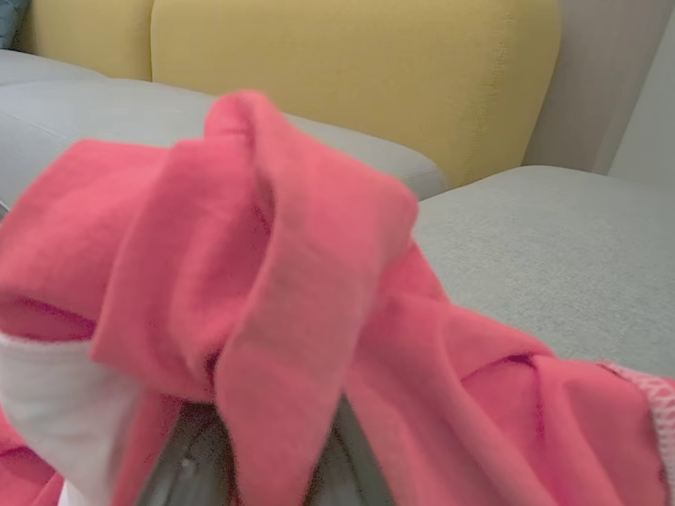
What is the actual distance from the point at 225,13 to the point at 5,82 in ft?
2.203

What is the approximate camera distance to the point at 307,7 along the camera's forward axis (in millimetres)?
1107

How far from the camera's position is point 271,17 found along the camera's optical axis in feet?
3.903

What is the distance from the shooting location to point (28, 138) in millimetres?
863

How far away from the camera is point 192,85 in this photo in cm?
143.5

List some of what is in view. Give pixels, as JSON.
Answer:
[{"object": "red jersey", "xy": [264, 287]}, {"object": "grey-green seat", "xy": [650, 287]}, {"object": "clothing", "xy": [264, 239]}]

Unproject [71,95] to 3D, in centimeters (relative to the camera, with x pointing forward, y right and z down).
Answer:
(97.6, -59.4, -35.4)

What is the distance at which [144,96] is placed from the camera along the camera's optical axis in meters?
0.987

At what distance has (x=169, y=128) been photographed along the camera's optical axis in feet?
2.573

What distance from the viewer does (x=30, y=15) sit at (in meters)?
1.929

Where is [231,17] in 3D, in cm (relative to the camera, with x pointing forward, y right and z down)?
(126.3, -29.0, -64.9)

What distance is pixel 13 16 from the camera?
6.146 feet
